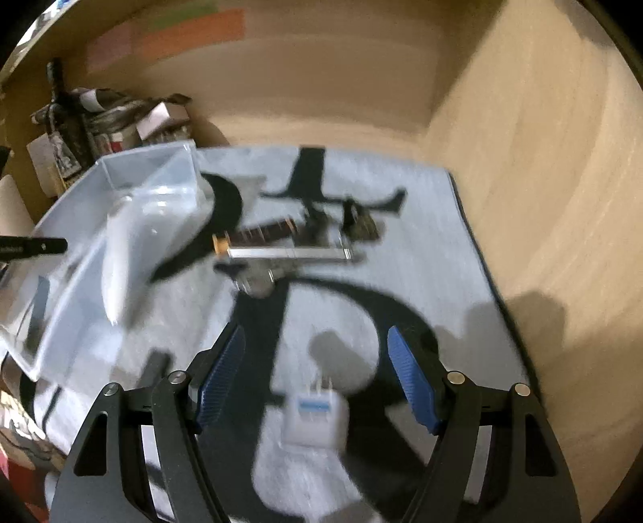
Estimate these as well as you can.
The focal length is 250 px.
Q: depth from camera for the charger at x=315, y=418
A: 9.7 centimetres
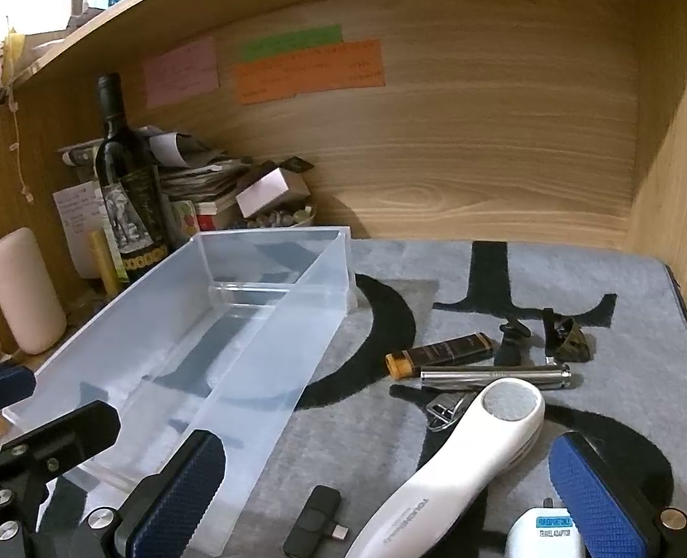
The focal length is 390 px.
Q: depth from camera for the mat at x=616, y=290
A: 29.9 centimetres
